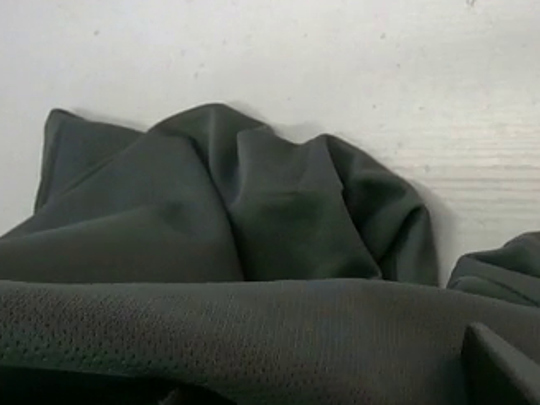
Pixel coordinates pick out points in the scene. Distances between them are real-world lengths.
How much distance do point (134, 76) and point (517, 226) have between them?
25.6cm

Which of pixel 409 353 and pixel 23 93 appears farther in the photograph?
pixel 23 93

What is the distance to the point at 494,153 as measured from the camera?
251 mm

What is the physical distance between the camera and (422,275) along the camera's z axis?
0.255 m

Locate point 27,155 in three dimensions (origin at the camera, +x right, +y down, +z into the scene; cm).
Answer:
(-16.7, -3.2, 47.8)

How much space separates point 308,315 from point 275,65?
0.740 ft

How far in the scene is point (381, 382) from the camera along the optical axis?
12.6cm

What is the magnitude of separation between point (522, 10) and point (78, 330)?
8.53 inches

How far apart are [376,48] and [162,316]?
0.214 metres

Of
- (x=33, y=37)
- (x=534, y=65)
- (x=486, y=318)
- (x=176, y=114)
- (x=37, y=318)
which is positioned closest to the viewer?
(x=37, y=318)

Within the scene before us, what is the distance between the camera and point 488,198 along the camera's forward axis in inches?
9.85

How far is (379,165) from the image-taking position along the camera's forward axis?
0.282 metres

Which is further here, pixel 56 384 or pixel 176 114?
pixel 176 114

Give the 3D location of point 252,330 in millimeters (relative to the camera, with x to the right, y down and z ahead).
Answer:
(-3, 23, 117)

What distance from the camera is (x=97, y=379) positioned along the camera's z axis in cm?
11.4

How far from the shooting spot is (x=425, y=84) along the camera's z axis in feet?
0.903

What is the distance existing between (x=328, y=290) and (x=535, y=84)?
0.154m

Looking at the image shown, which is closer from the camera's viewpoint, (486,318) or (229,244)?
(486,318)

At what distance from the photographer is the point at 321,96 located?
311 millimetres

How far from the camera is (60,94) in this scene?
1.504 feet

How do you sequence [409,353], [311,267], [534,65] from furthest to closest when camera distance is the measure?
1. [311,267]
2. [534,65]
3. [409,353]

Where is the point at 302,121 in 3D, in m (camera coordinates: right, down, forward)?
(0.016, -0.039, 0.318)

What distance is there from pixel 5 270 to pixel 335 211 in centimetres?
12.7
